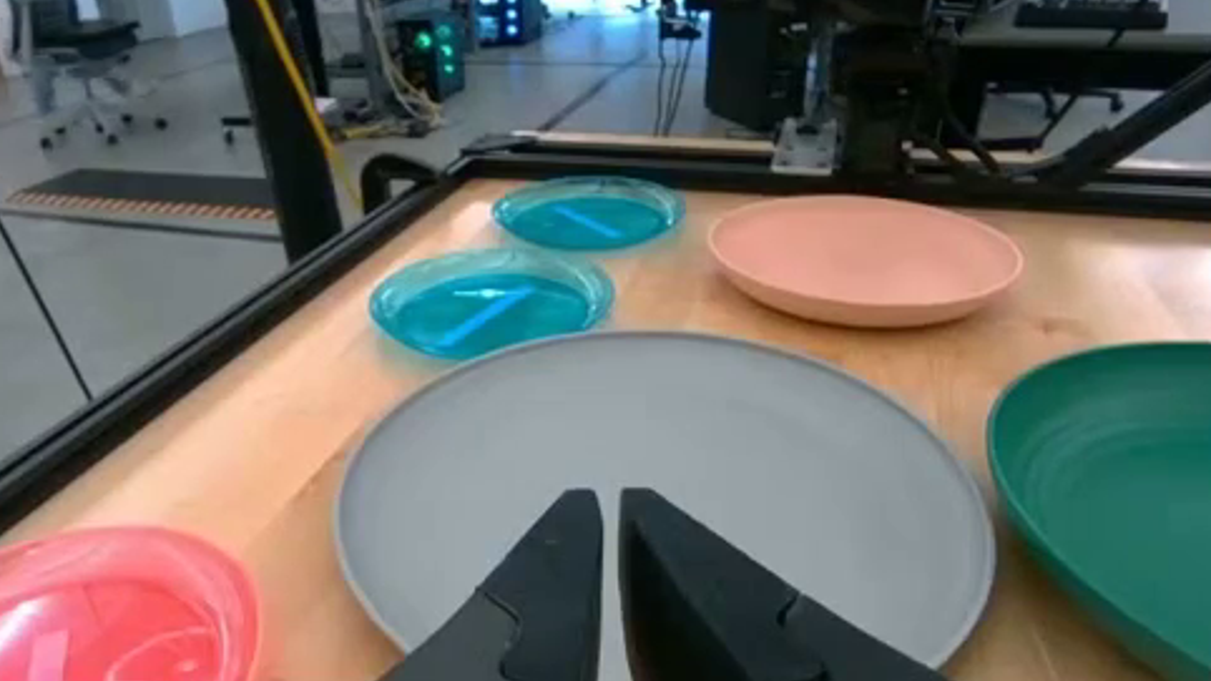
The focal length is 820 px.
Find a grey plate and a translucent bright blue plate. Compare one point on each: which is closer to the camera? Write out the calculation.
Grey plate: pixel (712, 418), depth ~ 40.3 cm
Translucent bright blue plate: pixel (466, 302), depth ~ 54.9 cm
Depths: 40.3 < 54.9
Closer: grey plate
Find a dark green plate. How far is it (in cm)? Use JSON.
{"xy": [1159, 441], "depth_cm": 37.9}
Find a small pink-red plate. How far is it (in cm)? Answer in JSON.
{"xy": [845, 260], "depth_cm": 58.5}
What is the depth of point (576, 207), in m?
0.685
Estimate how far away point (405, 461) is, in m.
0.380
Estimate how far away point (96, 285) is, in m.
2.913
